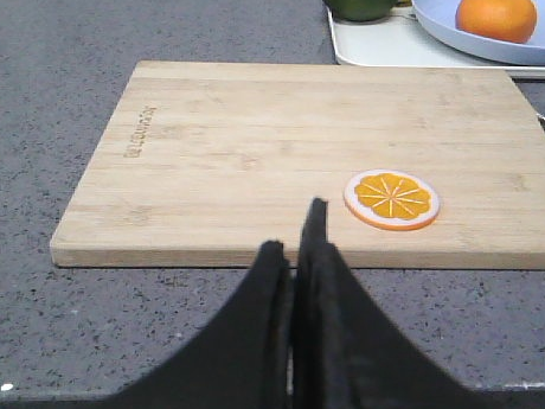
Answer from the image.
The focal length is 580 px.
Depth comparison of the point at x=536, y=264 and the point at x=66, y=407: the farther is the point at x=536, y=264.
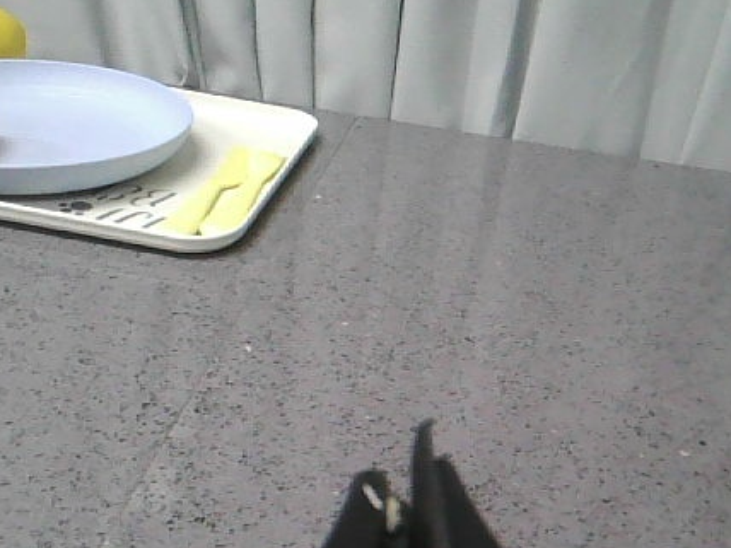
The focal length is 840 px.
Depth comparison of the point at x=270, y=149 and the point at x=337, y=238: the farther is the point at x=270, y=149.
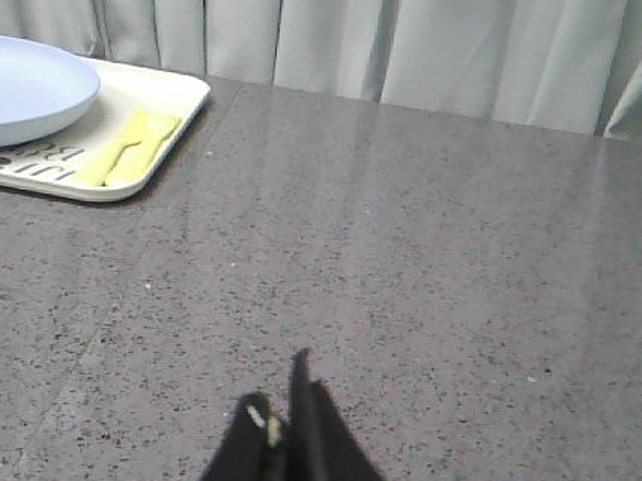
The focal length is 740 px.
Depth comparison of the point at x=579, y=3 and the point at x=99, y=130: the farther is the point at x=579, y=3.
